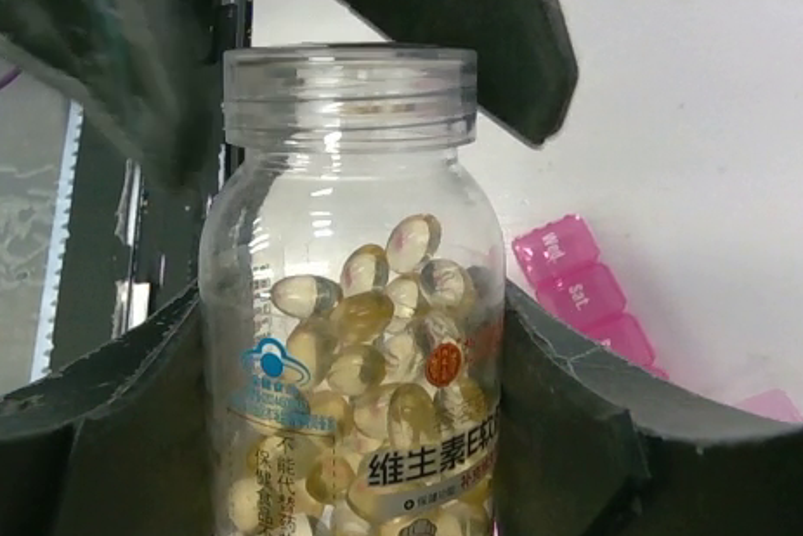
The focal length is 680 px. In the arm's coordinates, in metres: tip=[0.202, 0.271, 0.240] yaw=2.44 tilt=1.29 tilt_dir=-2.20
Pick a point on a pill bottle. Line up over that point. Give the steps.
Pill bottle: pixel (351, 259)
Going straight down, the gripper lands at: (355, 278)
Gap right in the picture ~ 0.014 m
Gap up in the picture ~ -0.015 m (measured parallel to the ground, though from here the point appears above the landing spot)
Picture right, in the arm's axes = (cos(yaw), sin(yaw)) = (cos(2.44), sin(2.44)) = (-0.764, 0.645)
Picture up, in the arm's axes = (-sin(yaw), cos(yaw)) = (-0.645, -0.764)
Move = gap right * picture right + gap up * picture up = 0.014 * (-0.764, 0.645) + (-0.015) * (-0.645, -0.764) = (-0.001, 0.020) m
Target = tip + move = (0.202, 0.271) + (-0.001, 0.020) = (0.201, 0.291) m
Distance to move = sqrt((-0.001)**2 + 0.020**2) = 0.02002 m
Lined up to begin with (within 0.02 m)? 0.02002 >= 0.02, so no
